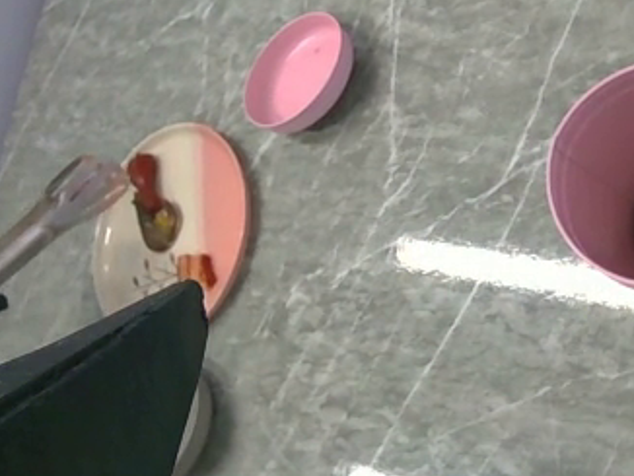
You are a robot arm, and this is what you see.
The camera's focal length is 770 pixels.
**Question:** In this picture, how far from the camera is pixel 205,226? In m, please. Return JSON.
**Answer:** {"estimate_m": 0.719}

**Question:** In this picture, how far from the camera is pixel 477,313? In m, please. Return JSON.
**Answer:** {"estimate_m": 0.529}

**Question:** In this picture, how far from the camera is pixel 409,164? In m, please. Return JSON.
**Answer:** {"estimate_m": 0.591}

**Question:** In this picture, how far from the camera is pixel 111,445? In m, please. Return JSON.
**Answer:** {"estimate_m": 0.117}

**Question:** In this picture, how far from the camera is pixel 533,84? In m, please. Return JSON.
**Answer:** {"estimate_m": 0.533}

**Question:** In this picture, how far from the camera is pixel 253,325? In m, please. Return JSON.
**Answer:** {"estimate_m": 0.667}

